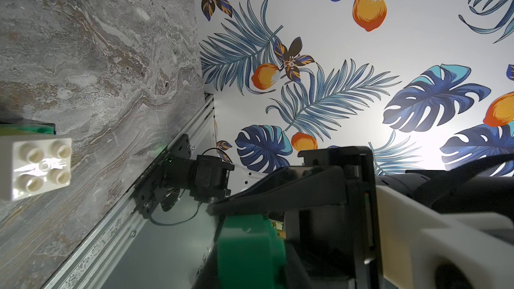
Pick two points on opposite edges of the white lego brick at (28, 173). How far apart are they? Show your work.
Physical size ≈ 3.5 cm
Edge pixels: (28, 135), (28, 197)
Size in pixels = 197 − 135 = 62 px
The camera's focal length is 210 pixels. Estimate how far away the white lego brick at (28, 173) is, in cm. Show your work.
Depth = focal length × physical size ÷ size in pixels = 210 × 3.5 ÷ 62 = 11.9 cm
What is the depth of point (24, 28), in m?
0.202
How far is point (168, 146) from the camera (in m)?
0.481
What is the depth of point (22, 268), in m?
0.227
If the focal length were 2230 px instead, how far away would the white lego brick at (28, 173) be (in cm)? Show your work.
Depth = focal length × physical size ÷ size in pixels = 2230 × 3.5 ÷ 62 = 125.9 cm
